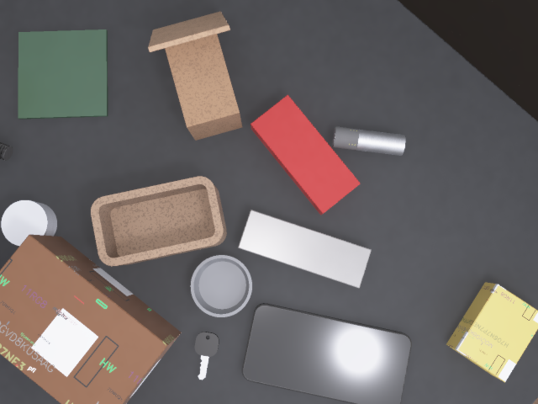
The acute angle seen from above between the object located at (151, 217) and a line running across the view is 12 degrees.
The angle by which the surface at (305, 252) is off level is 0 degrees.
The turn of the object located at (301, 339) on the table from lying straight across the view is 12 degrees.
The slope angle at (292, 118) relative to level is 0 degrees.
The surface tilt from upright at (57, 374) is 90 degrees.
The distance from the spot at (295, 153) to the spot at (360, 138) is 6.6 centimeters.
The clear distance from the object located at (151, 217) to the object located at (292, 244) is 1.6 centimeters.
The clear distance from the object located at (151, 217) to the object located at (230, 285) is 1.0 centimeters.
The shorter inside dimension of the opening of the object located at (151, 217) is 5.1 centimeters.
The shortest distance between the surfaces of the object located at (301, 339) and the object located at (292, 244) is 3.4 centimeters.
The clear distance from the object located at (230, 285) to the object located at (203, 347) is 2.0 centimeters.
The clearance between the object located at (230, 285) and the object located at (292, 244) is 1.0 centimeters.
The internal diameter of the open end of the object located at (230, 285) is 5.4 centimeters.
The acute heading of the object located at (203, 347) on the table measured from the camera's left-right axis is 81 degrees.
